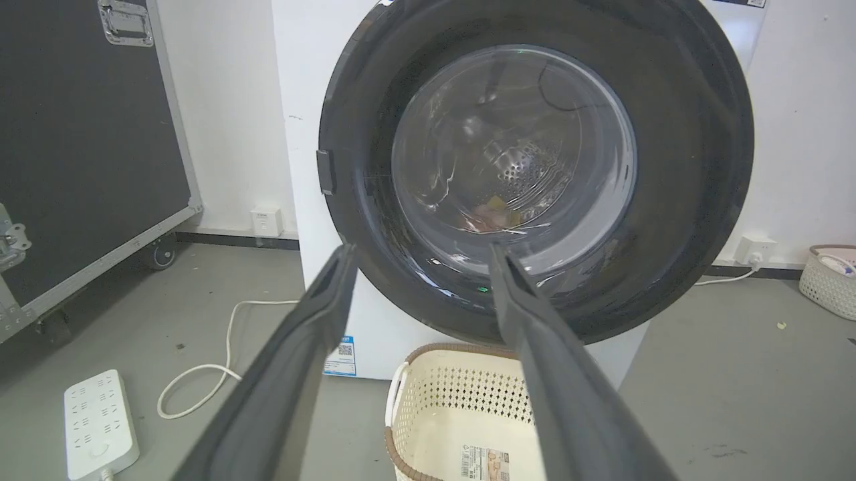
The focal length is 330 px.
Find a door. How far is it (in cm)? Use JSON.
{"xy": [688, 167], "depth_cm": 37.9}
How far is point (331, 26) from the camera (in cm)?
40.5
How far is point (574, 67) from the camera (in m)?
0.399
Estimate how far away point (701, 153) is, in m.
0.364
